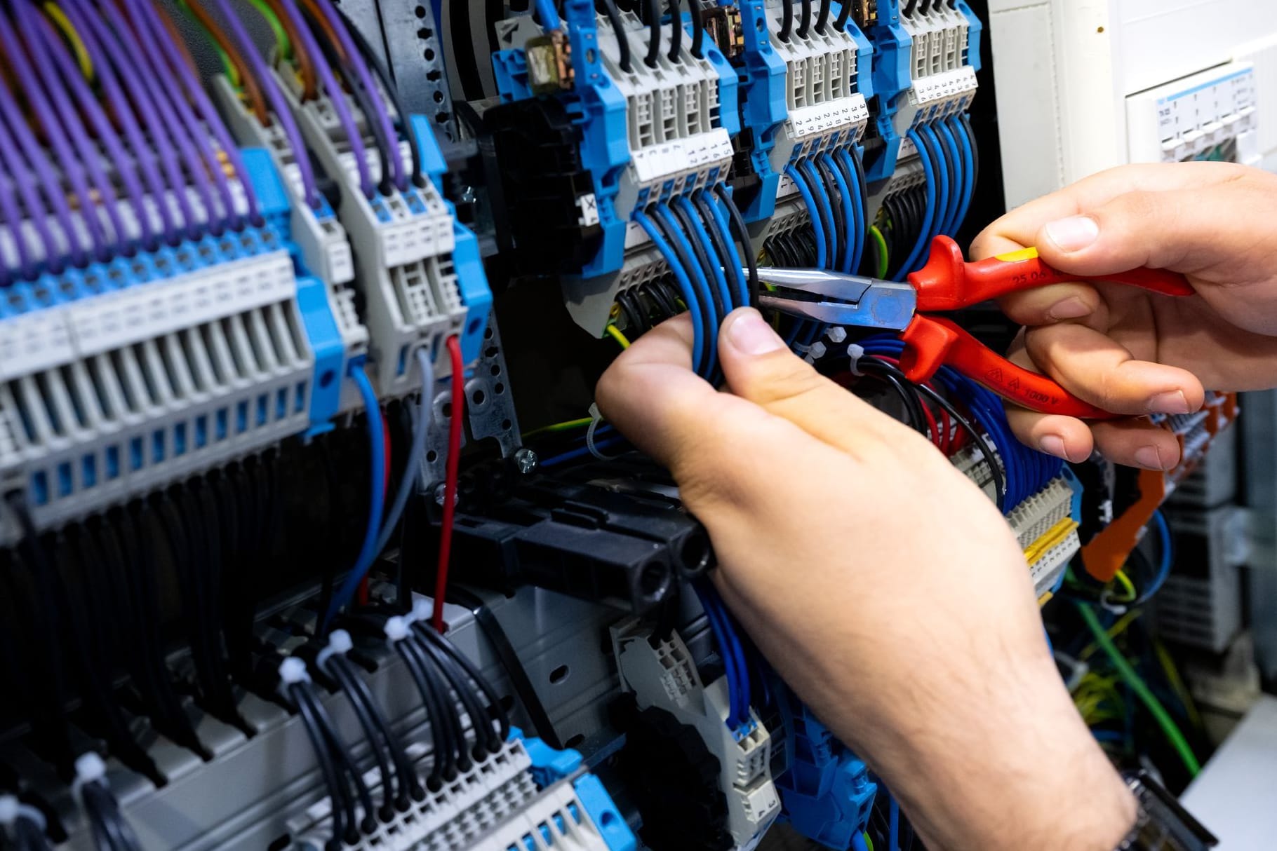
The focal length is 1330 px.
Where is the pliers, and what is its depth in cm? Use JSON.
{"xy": [943, 332], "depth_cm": 54.2}
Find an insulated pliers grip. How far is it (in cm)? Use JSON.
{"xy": [1014, 277], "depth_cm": 54.4}
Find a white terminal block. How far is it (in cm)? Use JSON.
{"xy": [305, 230], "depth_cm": 39.1}
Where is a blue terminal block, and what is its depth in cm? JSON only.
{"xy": [306, 294], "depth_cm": 39.0}
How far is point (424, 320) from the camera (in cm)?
40.5
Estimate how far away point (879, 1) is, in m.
0.59
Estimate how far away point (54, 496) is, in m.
0.37
